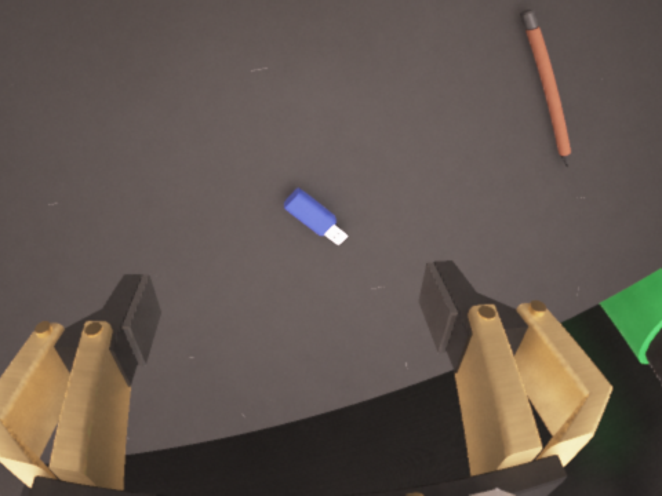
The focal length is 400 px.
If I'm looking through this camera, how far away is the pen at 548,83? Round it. Approximately 0.19 meters
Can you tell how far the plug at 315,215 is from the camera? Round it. Approximately 0.23 meters
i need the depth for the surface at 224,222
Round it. Approximately 0.24 meters
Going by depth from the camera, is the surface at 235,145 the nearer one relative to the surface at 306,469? Yes
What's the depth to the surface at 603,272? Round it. Approximately 0.29 meters
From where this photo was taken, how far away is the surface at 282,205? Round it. Approximately 0.23 meters
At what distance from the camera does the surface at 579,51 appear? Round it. Approximately 0.19 meters
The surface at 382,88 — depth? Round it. Approximately 0.20 meters
